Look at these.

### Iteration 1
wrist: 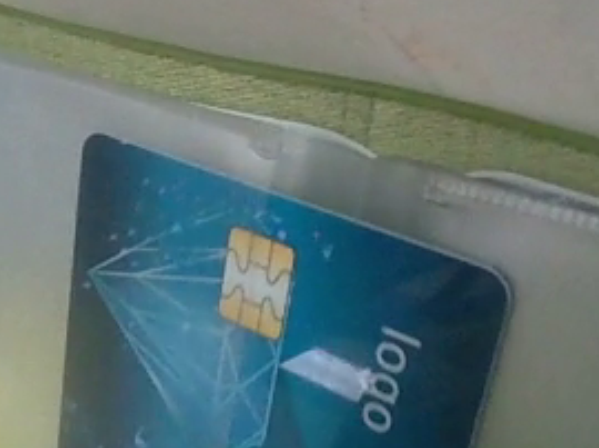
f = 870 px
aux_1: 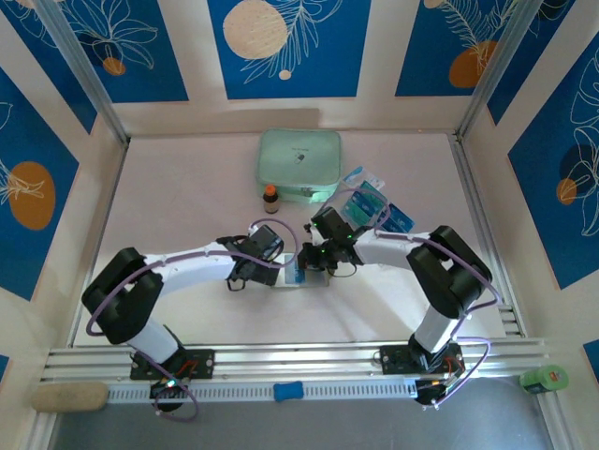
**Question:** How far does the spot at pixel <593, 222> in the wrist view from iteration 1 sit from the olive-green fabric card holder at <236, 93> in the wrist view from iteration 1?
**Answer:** The distance is about 1.7 inches.

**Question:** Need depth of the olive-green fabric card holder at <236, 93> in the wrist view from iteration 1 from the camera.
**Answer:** Somewhere near 4.2 inches.


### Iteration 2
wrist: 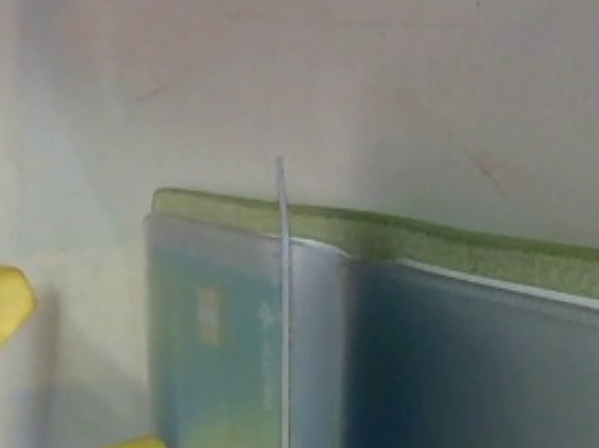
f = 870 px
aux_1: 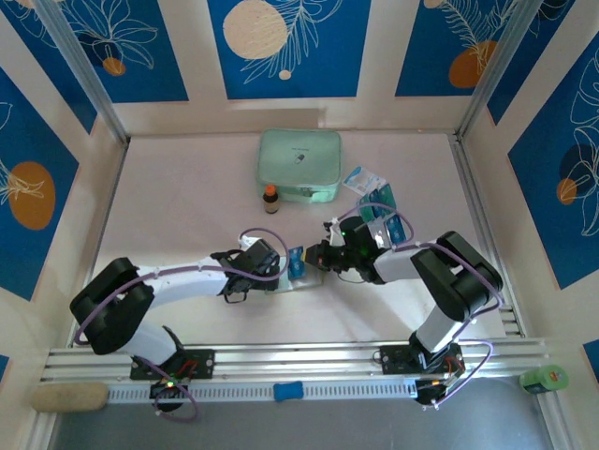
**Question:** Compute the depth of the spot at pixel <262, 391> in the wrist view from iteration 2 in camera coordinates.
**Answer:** 5.9 inches, roughly.

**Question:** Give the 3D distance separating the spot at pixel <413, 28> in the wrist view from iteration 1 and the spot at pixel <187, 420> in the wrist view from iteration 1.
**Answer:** About 2.4 inches.

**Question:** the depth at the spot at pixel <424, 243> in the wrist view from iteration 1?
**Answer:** I'd say 3.8 inches.

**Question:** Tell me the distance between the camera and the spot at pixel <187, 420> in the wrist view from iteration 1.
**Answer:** Approximately 4.7 inches.

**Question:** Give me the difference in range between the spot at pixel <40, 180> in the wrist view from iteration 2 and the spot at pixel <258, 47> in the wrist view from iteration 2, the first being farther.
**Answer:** 4.4 inches behind.

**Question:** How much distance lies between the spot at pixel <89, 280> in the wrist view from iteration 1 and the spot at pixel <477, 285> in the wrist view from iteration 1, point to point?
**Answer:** It comes to 2.3 inches.

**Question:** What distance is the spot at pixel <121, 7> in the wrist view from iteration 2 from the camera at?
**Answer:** 8.6 inches or so.

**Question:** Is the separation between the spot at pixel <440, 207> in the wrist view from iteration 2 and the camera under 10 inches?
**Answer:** Yes.

